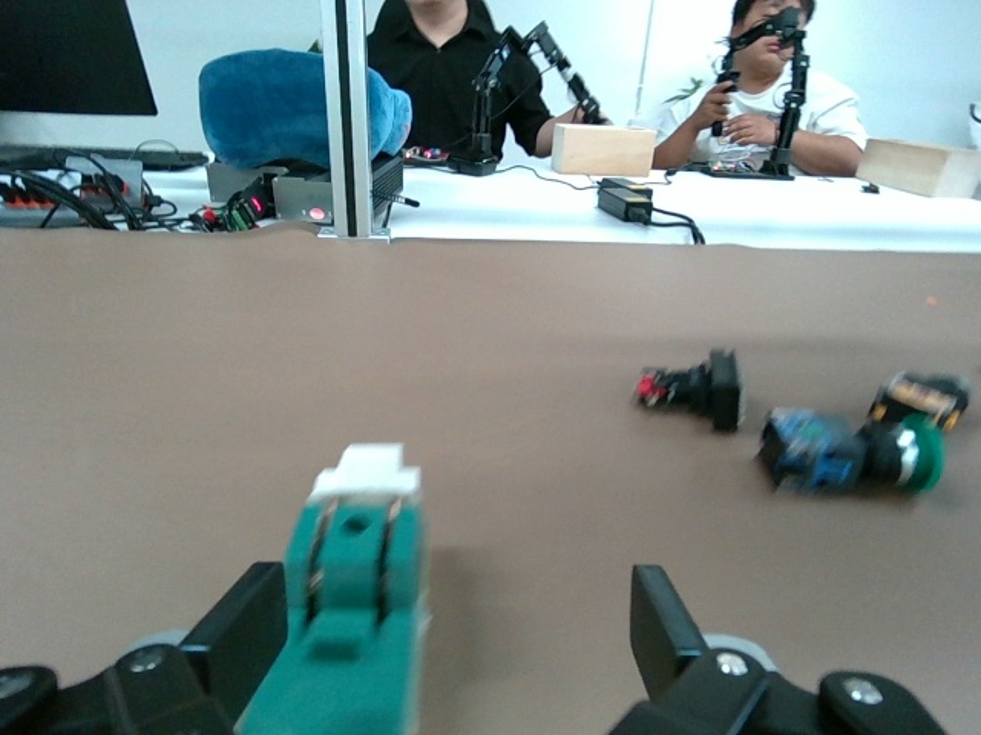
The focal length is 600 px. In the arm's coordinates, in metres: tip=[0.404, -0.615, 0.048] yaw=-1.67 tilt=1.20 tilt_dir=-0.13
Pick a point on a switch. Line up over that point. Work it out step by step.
Switch: pixel (357, 614)
Going straight down, the gripper lands at: (454, 718)
Offset right in the picture ≈ -0.031 m
Offset up in the picture ≈ 0.011 m
Picture right, in the arm's axes = (cos(yaw), sin(yaw)) = (cos(-1.67), sin(-1.67)) = (-0.099, -0.995)
Picture up, in the arm's axes = (-sin(yaw), cos(yaw)) = (0.995, -0.099)
Move = offset right × picture right + offset up × picture up = -0.031 × (-0.099, -0.995) + 0.011 × (0.995, -0.099) = (0.014, 0.030) m
Goal = tip + move = (0.404, -0.615) + (0.014, 0.030) = (0.418, -0.585) m
Distance to move = √(0.014² + 0.030²) = 0.033 m
Lined up before the move (within 0.02 m)? 0.033 ≥ 0.02, so no
